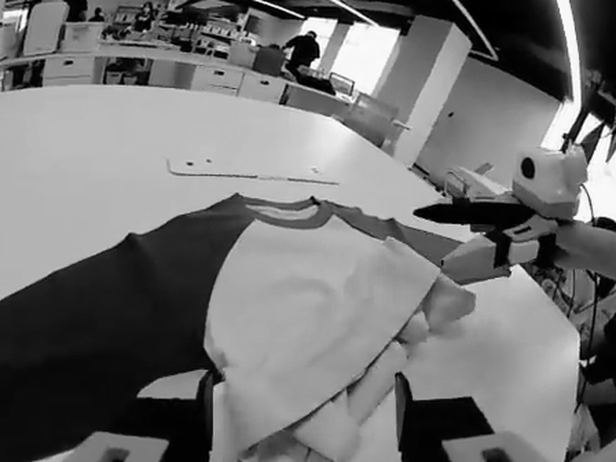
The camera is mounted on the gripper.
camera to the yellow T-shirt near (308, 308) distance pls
Approx. 22.7 centimeters.
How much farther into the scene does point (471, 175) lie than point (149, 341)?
Approx. 187.7 centimeters.
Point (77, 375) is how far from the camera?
Approx. 11.2 centimeters.
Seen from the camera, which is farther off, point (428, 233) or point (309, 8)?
Point (309, 8).
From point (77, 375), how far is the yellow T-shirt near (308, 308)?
Approx. 17.8 centimeters.
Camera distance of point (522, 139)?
Approx. 345.8 centimeters.
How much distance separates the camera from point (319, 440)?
Approx. 12.7 centimeters.
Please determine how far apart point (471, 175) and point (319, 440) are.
Approx. 237.2 centimeters.
